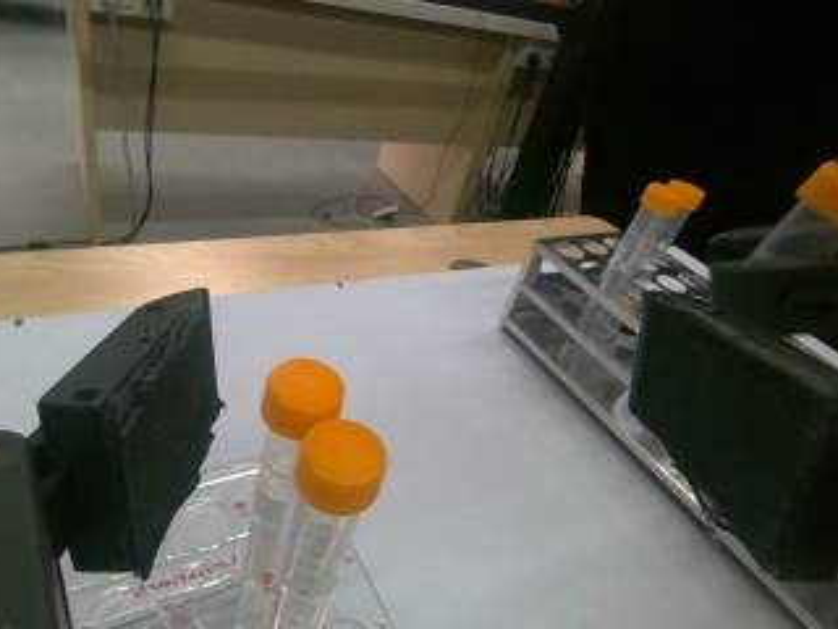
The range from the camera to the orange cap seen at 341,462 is 13.0 cm.
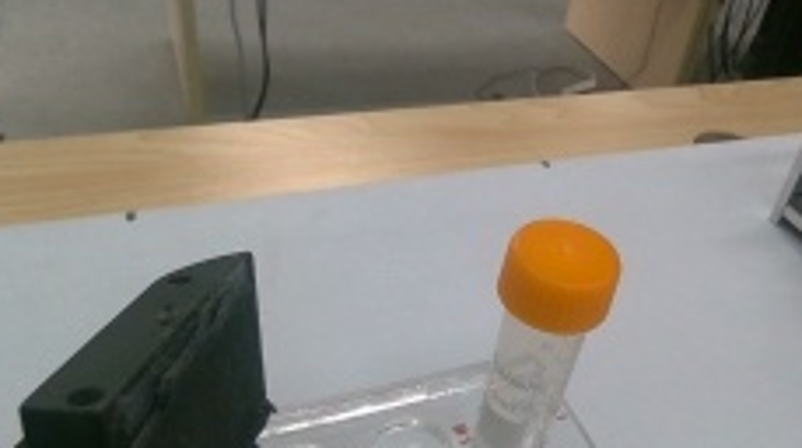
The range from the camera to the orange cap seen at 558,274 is 13.3 cm.
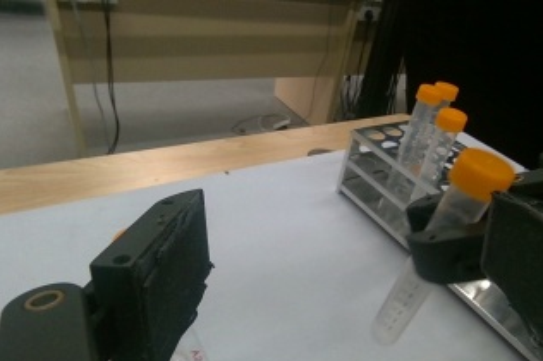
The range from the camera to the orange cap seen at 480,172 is 13.2 cm.
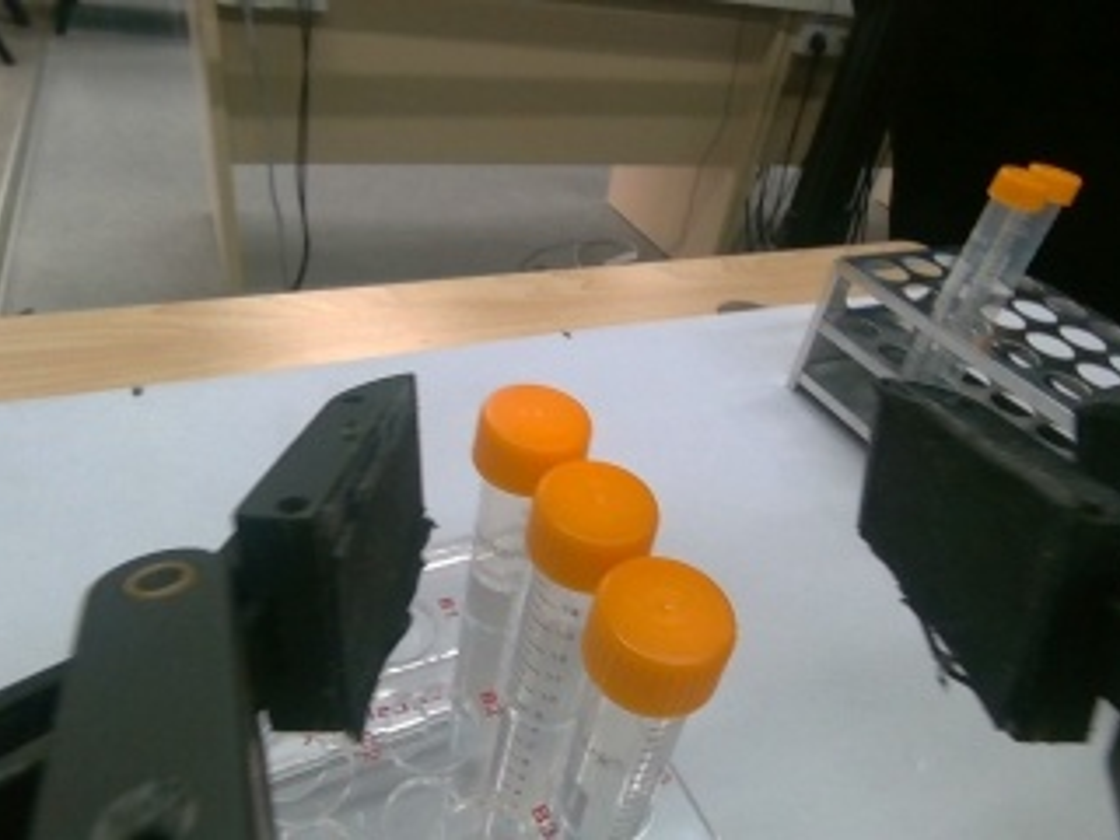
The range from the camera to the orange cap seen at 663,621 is 10.5 cm.
